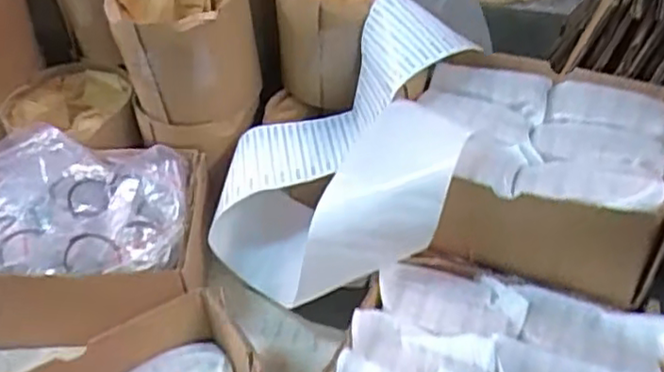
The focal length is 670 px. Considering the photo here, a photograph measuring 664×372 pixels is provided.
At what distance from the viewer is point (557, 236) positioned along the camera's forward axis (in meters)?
0.451

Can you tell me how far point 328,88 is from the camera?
0.618m

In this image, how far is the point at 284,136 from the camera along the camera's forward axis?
598 mm

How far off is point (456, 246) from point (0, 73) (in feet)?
1.749

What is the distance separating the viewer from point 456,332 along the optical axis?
1.505 ft

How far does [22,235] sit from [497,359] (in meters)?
0.363

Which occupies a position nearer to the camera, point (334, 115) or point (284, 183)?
point (284, 183)

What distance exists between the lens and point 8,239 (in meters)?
0.521

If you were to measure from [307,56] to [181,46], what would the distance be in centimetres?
10.6

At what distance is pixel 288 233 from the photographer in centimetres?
56.6

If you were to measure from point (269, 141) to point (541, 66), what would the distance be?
245 millimetres

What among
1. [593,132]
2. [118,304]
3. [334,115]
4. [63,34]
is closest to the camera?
[593,132]

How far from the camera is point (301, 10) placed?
0.548 meters

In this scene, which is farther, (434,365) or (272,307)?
(272,307)

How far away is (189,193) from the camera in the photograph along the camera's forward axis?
568 mm

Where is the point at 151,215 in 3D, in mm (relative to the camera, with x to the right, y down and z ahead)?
(-145, 23, 543)

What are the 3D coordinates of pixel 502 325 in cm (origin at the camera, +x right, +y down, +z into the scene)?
(11.7, 9.6, 45.7)

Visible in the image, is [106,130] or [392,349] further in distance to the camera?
[106,130]

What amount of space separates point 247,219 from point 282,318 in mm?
97

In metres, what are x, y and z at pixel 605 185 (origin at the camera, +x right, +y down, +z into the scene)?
(0.181, -0.001, 0.435)

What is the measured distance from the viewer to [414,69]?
1.640ft

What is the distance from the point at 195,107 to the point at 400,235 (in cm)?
23.9

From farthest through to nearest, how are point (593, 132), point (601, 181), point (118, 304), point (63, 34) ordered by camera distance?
point (63, 34)
point (118, 304)
point (593, 132)
point (601, 181)
